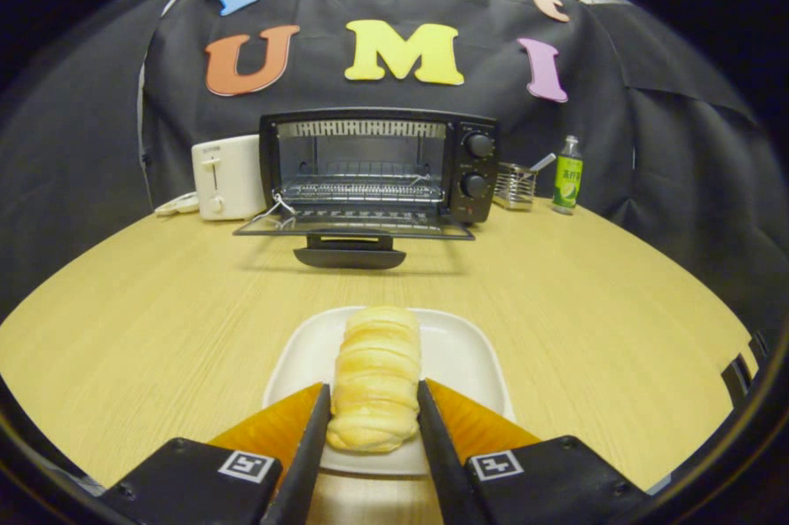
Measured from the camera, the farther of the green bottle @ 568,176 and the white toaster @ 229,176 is the green bottle.
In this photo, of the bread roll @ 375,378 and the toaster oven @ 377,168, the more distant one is the toaster oven.
